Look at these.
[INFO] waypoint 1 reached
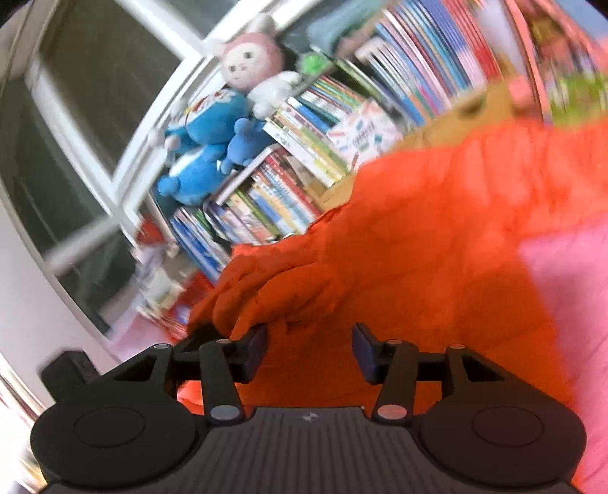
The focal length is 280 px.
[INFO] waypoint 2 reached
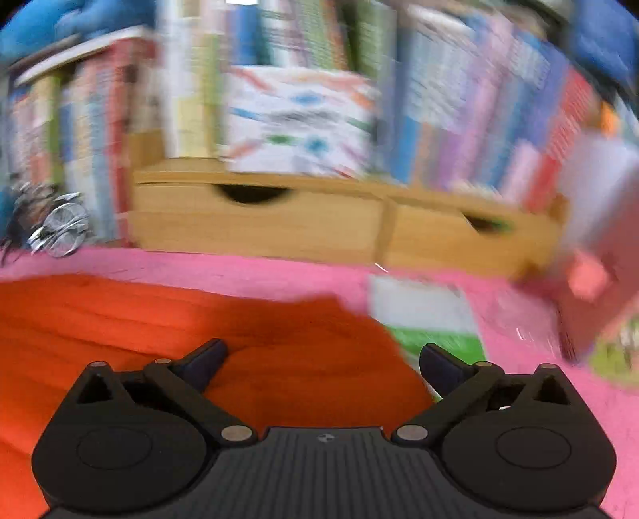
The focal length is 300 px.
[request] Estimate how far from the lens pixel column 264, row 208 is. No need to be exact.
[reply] about 26 centimeters
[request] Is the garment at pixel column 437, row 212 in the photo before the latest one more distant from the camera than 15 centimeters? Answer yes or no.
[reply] yes
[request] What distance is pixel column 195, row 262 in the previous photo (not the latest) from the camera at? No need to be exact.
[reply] about 72 centimeters
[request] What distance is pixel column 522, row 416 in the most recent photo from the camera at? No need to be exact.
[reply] about 5 centimeters
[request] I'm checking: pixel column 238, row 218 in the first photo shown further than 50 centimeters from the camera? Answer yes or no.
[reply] yes
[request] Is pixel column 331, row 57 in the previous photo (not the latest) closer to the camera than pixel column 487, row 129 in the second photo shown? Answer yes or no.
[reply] no
